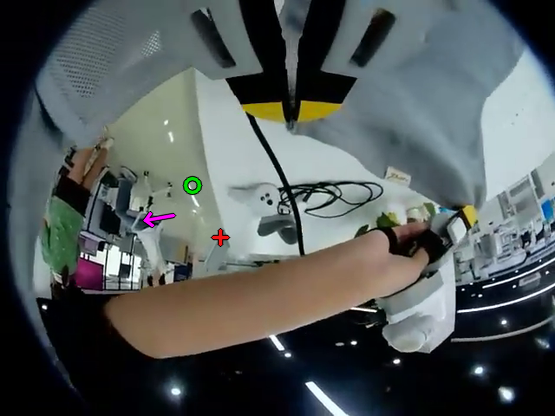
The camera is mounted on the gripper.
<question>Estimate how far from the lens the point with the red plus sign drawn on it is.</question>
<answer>approx. 3.3 ft</answer>
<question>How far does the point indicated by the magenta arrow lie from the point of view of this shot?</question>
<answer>approx. 5.2 ft</answer>
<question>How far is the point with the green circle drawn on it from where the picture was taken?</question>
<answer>approx. 6.7 ft</answer>
